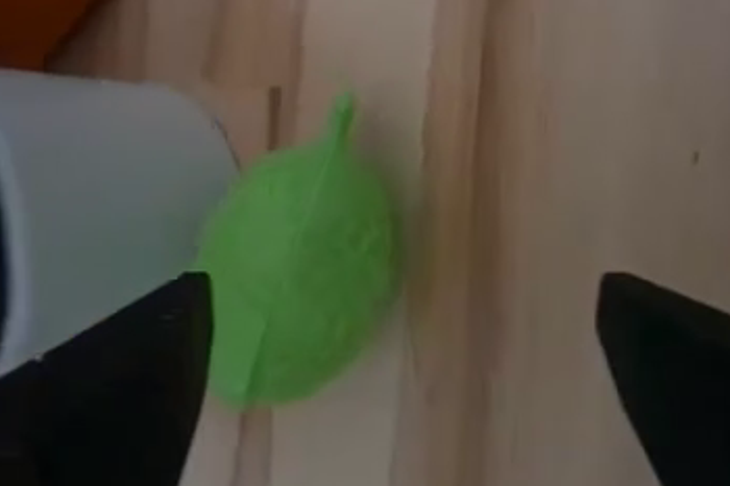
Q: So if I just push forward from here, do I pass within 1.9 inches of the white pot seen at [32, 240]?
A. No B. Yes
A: A
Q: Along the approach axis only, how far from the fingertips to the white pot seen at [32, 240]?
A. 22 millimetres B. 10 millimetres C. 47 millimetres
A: C
